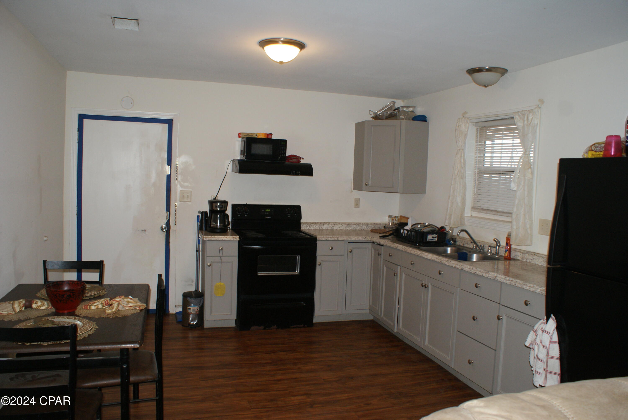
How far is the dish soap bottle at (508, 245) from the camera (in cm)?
375.7
